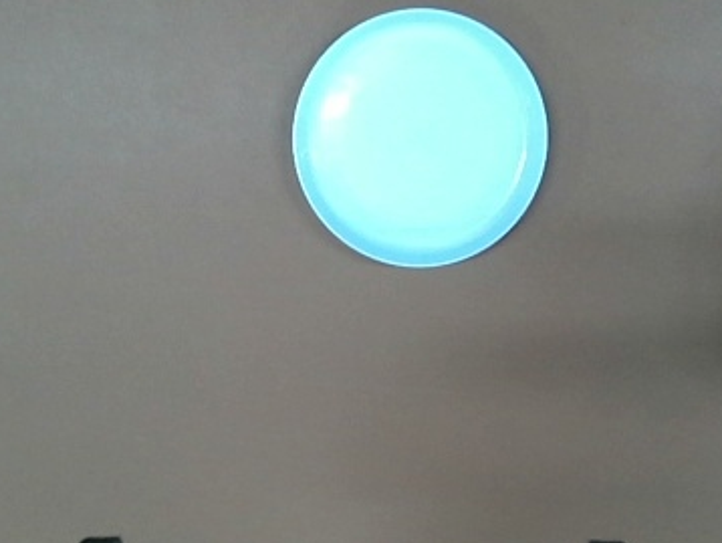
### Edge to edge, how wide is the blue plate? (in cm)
18.7

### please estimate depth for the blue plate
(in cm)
58.1

